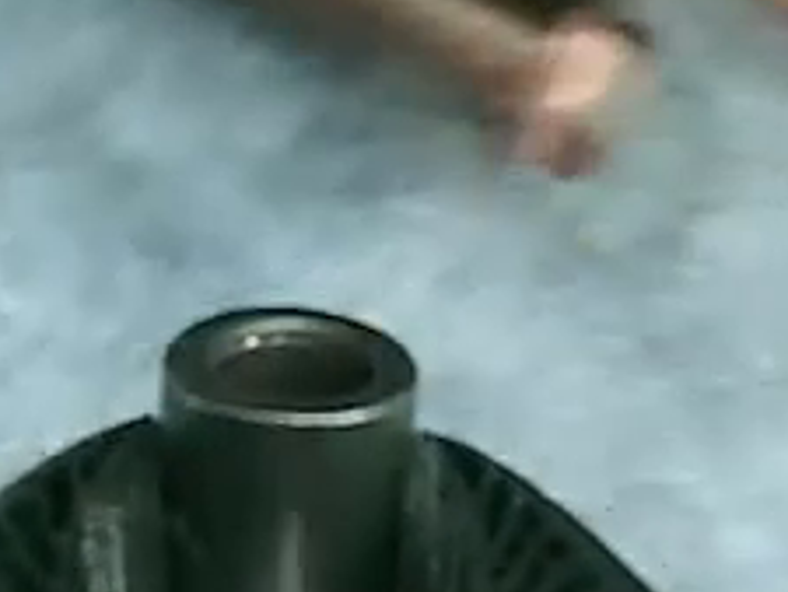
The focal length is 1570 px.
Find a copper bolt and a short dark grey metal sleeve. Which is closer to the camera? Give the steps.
Copper bolt: at (555, 85), depth: about 13.3 cm
Short dark grey metal sleeve: at (292, 436), depth: about 10.9 cm
Depths: 10.9 < 13.3
Closer: short dark grey metal sleeve
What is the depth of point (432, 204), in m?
0.150
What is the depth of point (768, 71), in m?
0.148
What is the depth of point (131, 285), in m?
0.151
